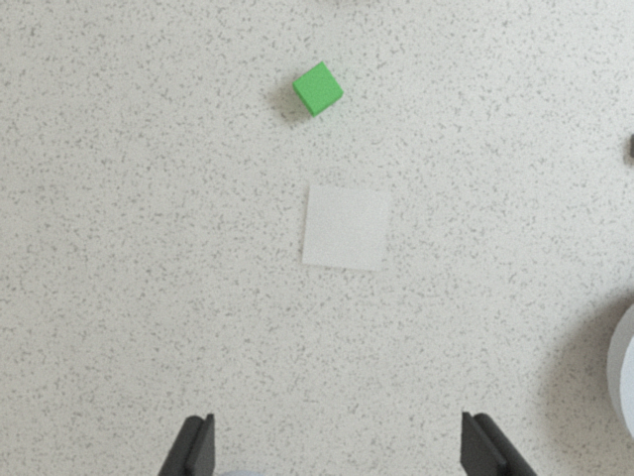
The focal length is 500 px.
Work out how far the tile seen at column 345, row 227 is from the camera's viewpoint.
43.2 cm.
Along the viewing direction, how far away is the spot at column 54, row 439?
45.4 cm.
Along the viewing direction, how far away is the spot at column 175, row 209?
43.1 cm.
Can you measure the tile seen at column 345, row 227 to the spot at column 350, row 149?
6.7 cm.
